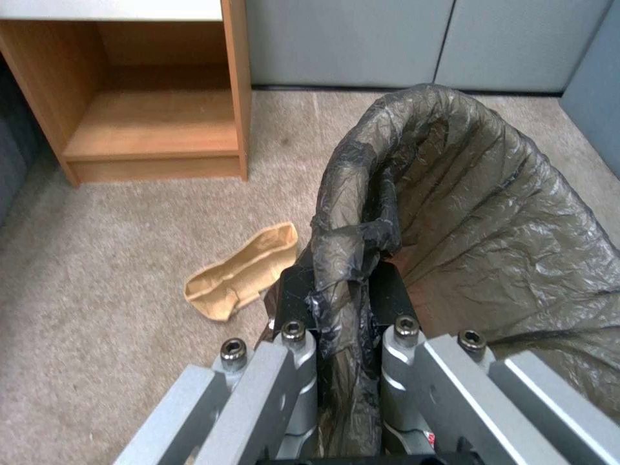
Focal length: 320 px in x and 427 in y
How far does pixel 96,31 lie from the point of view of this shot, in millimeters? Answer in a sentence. The depth of pixel 96,31 is 800 millimetres.
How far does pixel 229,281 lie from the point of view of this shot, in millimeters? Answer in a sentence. The depth of pixel 229,281 is 555 millimetres.
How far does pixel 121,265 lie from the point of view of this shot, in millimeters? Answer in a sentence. The depth of pixel 121,265 is 610 millimetres.
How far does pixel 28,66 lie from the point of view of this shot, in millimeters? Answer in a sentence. The depth of pixel 28,66 is 581 millimetres.
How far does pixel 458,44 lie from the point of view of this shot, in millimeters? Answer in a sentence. The depth of pixel 458,44 is 909 millimetres.
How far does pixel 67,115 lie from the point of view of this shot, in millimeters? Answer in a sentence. The depth of pixel 67,115 is 682 millimetres.
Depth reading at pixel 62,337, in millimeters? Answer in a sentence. The camera sees pixel 62,337 at a depth of 532 millimetres.
